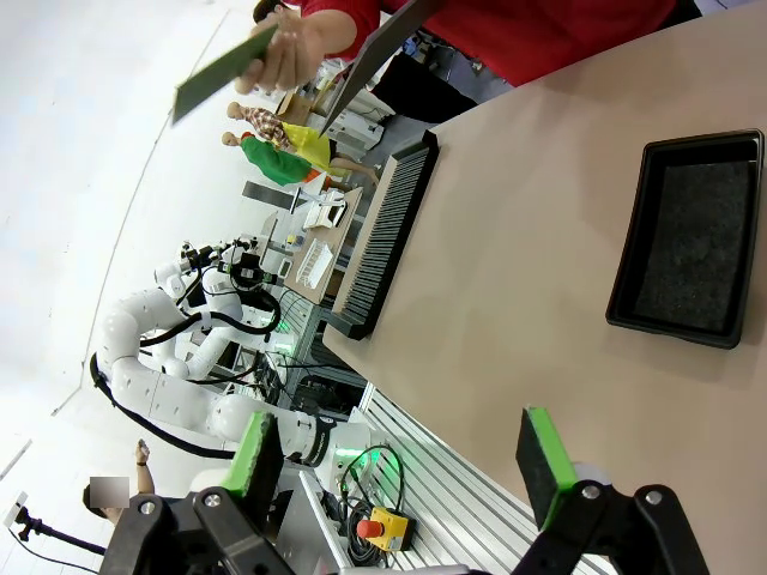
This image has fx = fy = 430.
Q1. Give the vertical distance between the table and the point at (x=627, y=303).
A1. 17 mm

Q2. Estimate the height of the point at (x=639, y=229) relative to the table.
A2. 26 mm

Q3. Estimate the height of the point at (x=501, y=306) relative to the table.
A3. 0 mm

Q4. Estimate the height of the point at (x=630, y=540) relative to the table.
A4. 233 mm

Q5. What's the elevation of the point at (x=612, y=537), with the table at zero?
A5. 238 mm

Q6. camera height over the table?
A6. 346 mm

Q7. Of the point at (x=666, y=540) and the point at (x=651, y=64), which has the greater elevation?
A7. The point at (x=666, y=540)

